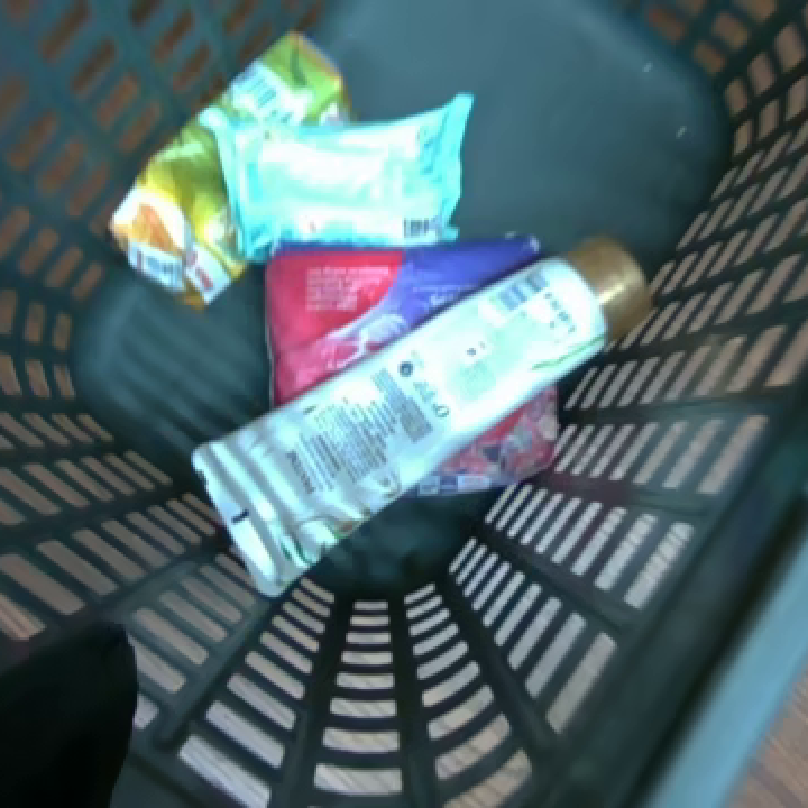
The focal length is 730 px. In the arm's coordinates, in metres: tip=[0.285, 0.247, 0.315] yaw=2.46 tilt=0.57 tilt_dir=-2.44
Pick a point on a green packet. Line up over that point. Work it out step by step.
Green packet: pixel (173, 227)
Spot straight below the gripper: (391, 523)
Offset right in the image ≈ -0.104 m
Offset up in the image ≈ 0.137 m
Image right, in the arm's axes = (cos(yaw), sin(yaw)) = (cos(2.46), sin(2.46)) = (-0.777, 0.630)
Image up, in the arm's axes = (-sin(yaw), cos(yaw)) = (-0.630, -0.777)
Move = offset right × image right + offset up × image up = -0.104 × (-0.777, 0.630) + 0.137 × (-0.630, -0.777) = (-0.006, -0.172) m
Goal = tip + move = (0.285, 0.247) + (-0.006, -0.172) = (0.279, 0.075) m
Distance to move = √((-0.006)² + (-0.172)²) = 0.172 m
Already lined up (within 0.02 m)? 0.172 ≥ 0.02, so no
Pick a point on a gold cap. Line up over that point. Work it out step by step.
Gold cap: pixel (602, 259)
Spot straight below the gripper: (391, 523)
Offset right in the image ≈ 0.088 m
Offset up in the image ≈ 0.122 m
Image right, in the arm's axes = (cos(yaw), sin(yaw)) = (cos(2.46), sin(2.46)) = (-0.777, 0.630)
Image up, in the arm's axes = (-sin(yaw), cos(yaw)) = (-0.630, -0.777)
Move = offset right × image right + offset up × image up = 0.088 × (-0.777, 0.630) + 0.122 × (-0.630, -0.777) = (-0.145, -0.039) m
Goal = tip + move = (0.285, 0.247) + (-0.145, -0.039) = (0.140, 0.208) m
Distance to move = √((-0.145)² + (-0.039)²) = 0.150 m
Already lined up (within 0.02 m)? 0.150 ≥ 0.02, so no
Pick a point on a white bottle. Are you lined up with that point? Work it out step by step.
White bottle: pixel (317, 463)
Spot straight below the gripper: (391, 523)
Offset right in the image ≈ -0.034 m
Offset up in the image ≈ 0.029 m
Image right, in the arm's axes = (cos(yaw), sin(yaw)) = (cos(2.46), sin(2.46)) = (-0.777, 0.630)
Image up, in the arm's axes = (-sin(yaw), cos(yaw)) = (-0.630, -0.777)
Move = offset right × image right + offset up × image up = -0.034 × (-0.777, 0.630) + 0.029 × (-0.630, -0.777) = (0.008, -0.044) m
Goal = tip + move = (0.285, 0.247) + (0.008, -0.044) = (0.293, 0.203) m
Distance to move = √(0.008² + (-0.044)²) = 0.045 m
Lined up (within 0.02 m)? 0.045 ≥ 0.02, so no
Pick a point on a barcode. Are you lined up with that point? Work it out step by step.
Barcode: pixel (528, 288)
Spot straight below the gripper: (391, 523)
Offset right in the image ≈ 0.055 m
Offset up in the image ≈ 0.107 m
Image right, in the arm's axes = (cos(yaw), sin(yaw)) = (cos(2.46), sin(2.46)) = (-0.777, 0.630)
Image up, in the arm's axes = (-sin(yaw), cos(yaw)) = (-0.630, -0.777)
Move = offset right × image right + offset up × image up = 0.055 × (-0.777, 0.630) + 0.107 × (-0.630, -0.777) = (-0.110, -0.048) m
Goal = tip + move = (0.285, 0.247) + (-0.110, -0.048) = (0.175, 0.199) m
Distance to move = √((-0.110)² + (-0.048)²) = 0.120 m
Lined up (within 0.02 m)? 0.120 ≥ 0.02, so no
